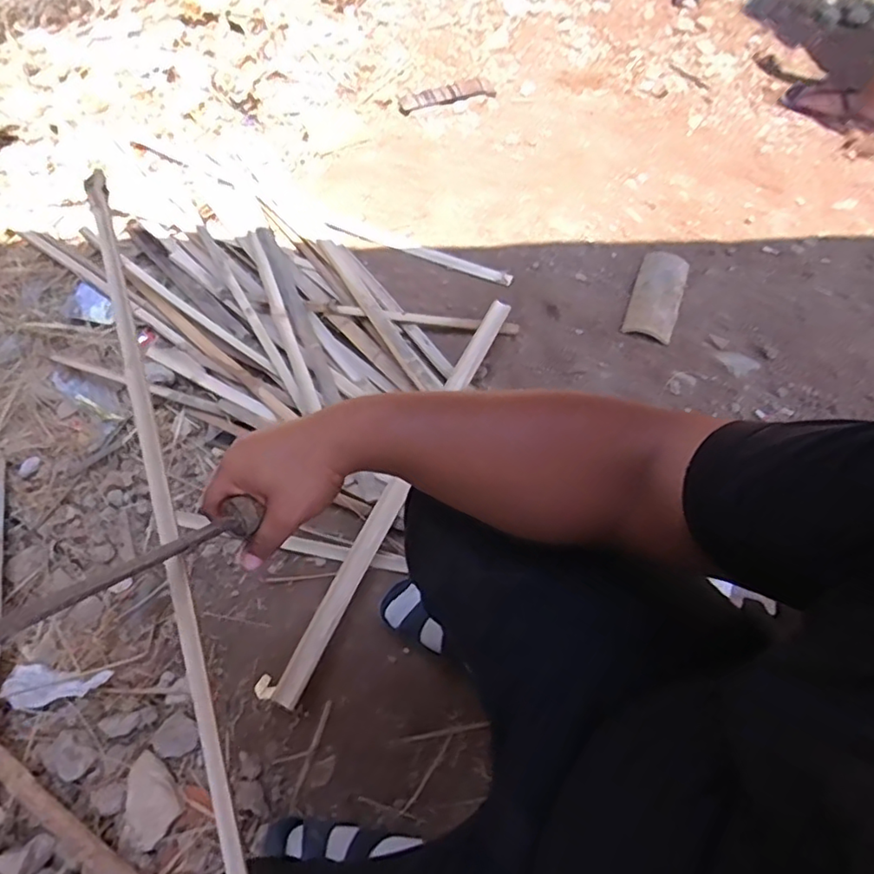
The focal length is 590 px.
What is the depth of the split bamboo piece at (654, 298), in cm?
110.0
